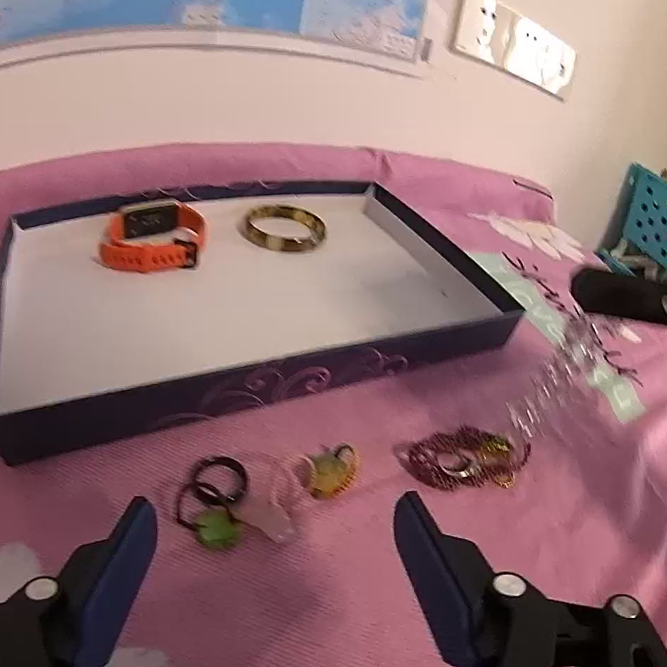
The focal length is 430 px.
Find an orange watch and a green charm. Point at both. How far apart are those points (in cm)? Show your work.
Orange watch: pixel (152, 218), depth ~ 27.3 cm
Green charm: pixel (218, 531), depth ~ 14.8 cm
Difference in the image plane ~ 18.2 cm
Depth difference = 27.3 - 14.8 = 12.5 cm
Total distance = sqrt(difference in the image plane**2 + depth difference**2) = sqrt(18.2**2 + 12.5**2) = 22.1 cm
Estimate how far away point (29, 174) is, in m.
0.280
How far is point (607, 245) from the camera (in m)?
0.706
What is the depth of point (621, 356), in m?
0.281
